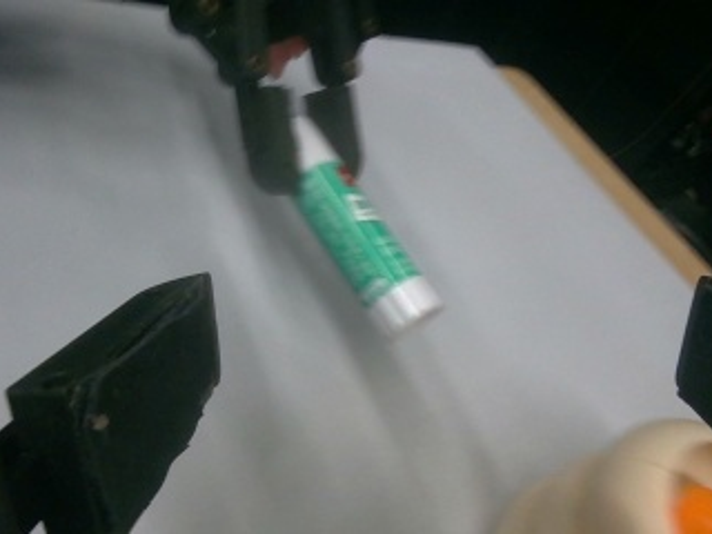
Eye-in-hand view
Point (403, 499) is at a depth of 21.4 centimetres.
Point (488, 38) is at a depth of 142.0 centimetres.
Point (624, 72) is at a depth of 134.6 centimetres.
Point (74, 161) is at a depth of 27.6 centimetres.
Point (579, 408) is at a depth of 27.5 centimetres.
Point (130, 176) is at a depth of 28.1 centimetres.
